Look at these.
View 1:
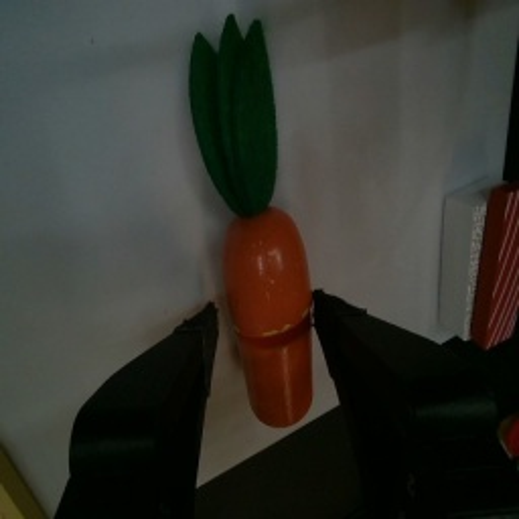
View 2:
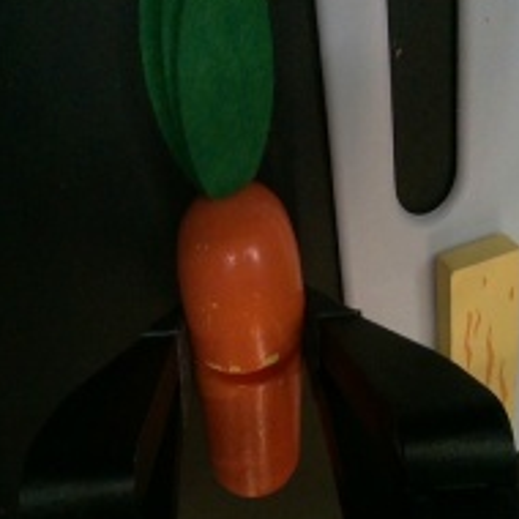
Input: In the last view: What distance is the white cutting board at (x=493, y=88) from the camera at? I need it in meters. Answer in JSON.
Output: {"value_m": 0.135}
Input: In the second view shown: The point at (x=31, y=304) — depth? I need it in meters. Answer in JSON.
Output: {"value_m": 0.147}
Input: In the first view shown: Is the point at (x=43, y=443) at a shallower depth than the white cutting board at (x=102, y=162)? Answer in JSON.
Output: {"value": false}
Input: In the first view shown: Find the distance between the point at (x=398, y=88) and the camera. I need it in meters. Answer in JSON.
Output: {"value_m": 0.151}
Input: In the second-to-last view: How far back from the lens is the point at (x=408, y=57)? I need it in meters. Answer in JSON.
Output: {"value_m": 0.148}
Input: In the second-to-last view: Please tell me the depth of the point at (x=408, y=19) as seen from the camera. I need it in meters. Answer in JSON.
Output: {"value_m": 0.143}
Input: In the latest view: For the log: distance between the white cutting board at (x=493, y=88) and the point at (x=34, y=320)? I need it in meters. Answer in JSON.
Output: {"value_m": 0.164}
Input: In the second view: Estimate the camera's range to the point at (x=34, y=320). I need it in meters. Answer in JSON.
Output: {"value_m": 0.149}
